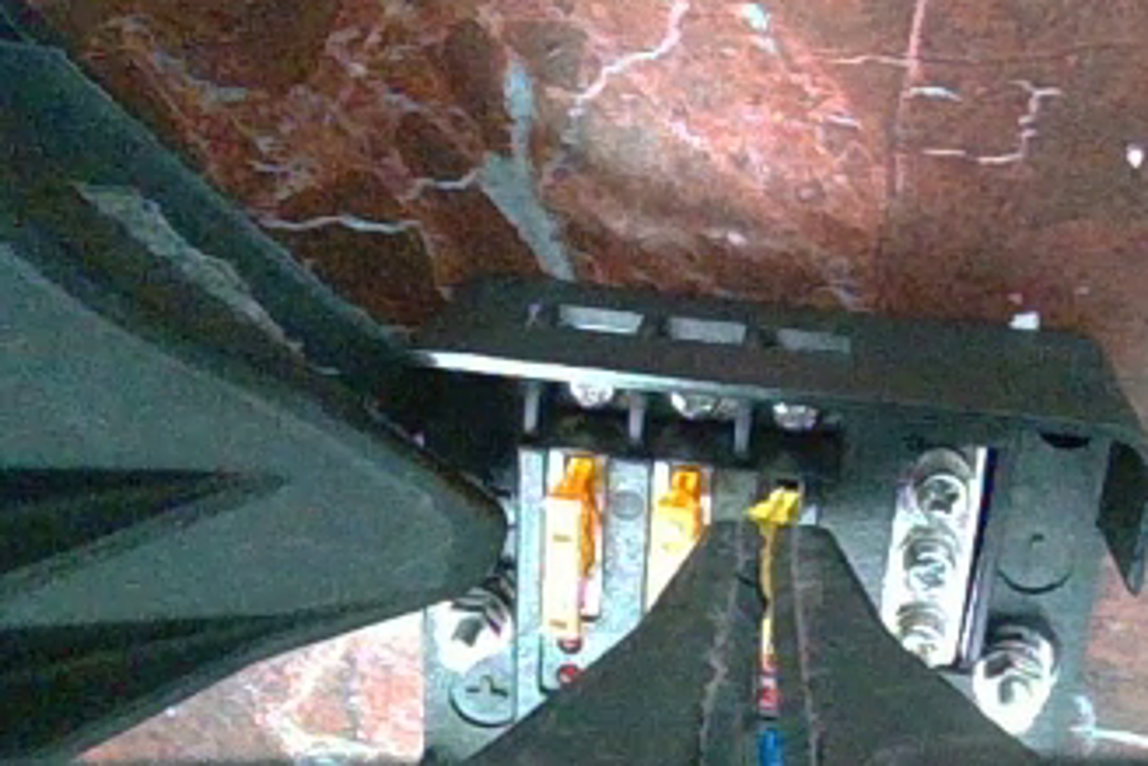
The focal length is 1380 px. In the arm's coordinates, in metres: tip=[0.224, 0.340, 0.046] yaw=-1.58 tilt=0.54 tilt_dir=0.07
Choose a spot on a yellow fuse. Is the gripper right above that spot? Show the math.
Yellow fuse: pixel (572, 505)
Spot straight below the gripper: (736, 501)
Offset right in the image: about -0.018 m
Offset up in the image: about 0.001 m
Image right, in the arm's axes = (cos(yaw), sin(yaw)) = (cos(-1.58), sin(-1.58)) = (-0.009, -1.000)
Image up, in the arm's axes = (-sin(yaw), cos(yaw)) = (1.000, -0.009)
Move = offset right * image right + offset up * image up = -0.018 * (-0.009, -1.000) + 0.001 * (1.000, -0.009) = (0.001, 0.018) m
Goal = tip + move = (0.224, 0.340) + (0.001, 0.018) = (0.225, 0.358) m
Distance to move = sqrt(0.001^2 + 0.018^2) = 0.018 m
Lined up (within 0.02 m)? 0.018 < 0.02, so yes
